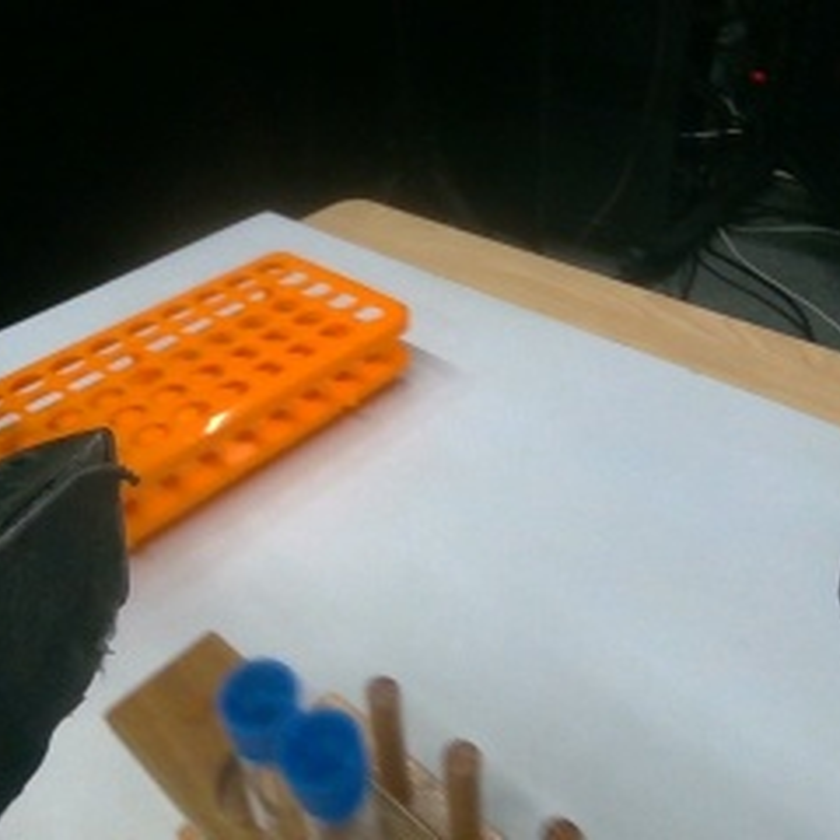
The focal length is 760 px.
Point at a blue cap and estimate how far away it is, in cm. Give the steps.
Pixel: (327, 761)
Endpoints: (286, 774), (365, 758)
Apparent span = sqrt((365 - 286)^2 + (774 - 758)^2) = 81 px
Real span: about 1.4 cm
Depth = focal length * real span / apparent span = 760 * 1.4 / 81 = 13.1 cm
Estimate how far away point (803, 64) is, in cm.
179.0
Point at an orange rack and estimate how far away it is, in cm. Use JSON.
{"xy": [229, 372], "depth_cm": 38.2}
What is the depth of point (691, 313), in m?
0.51
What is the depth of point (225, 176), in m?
1.36
